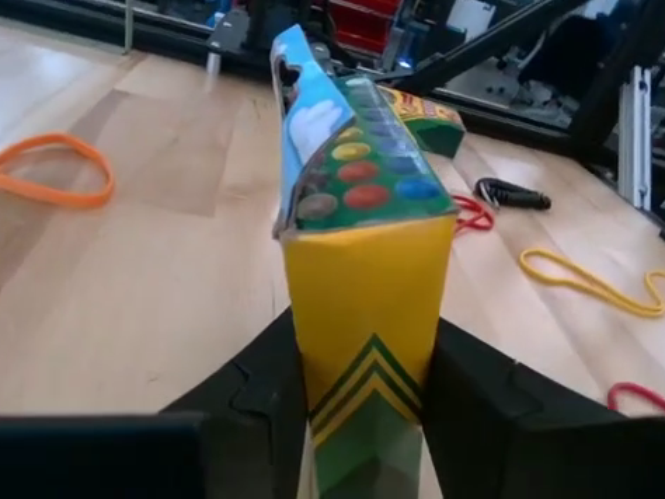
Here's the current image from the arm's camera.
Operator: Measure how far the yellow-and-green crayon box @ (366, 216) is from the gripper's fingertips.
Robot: The fingertips are 5 centimetres from the yellow-and-green crayon box @ (366, 216).
